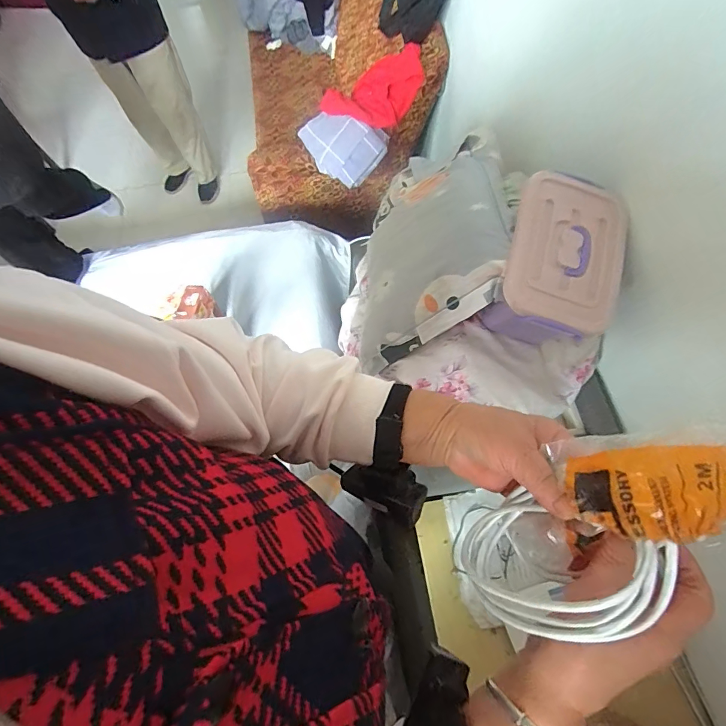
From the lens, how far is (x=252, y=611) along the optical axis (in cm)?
18.3

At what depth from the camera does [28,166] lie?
3.616ft

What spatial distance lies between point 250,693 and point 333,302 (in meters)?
1.237

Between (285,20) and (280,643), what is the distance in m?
2.232

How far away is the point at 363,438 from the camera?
1.022 feet

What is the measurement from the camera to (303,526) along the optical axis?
0.753ft

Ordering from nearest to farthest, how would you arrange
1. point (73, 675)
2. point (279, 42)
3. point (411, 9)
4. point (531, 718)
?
point (73, 675) < point (531, 718) < point (411, 9) < point (279, 42)

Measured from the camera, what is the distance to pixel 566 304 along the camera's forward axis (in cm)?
63.5

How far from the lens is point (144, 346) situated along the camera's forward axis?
0.608 feet

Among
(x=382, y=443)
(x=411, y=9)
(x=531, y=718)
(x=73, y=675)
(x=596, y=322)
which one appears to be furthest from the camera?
(x=411, y=9)

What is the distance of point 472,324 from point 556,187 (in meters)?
0.259

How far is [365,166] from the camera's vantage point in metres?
1.306

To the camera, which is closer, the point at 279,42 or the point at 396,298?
the point at 396,298

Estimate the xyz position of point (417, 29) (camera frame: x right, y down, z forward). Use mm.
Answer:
(166, -1018, 1243)

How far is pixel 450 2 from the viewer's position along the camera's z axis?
3.919 ft

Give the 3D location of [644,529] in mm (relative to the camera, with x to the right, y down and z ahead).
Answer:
(146, 86, 211)

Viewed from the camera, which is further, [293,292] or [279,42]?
[279,42]

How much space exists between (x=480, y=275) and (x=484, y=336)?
0.131 meters

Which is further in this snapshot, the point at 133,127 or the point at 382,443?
the point at 133,127

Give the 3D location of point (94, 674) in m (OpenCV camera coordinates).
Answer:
(-0.081, 0.094, 0.123)

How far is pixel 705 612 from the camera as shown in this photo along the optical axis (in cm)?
23.3

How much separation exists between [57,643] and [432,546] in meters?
0.732

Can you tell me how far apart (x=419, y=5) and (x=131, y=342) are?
4.952ft
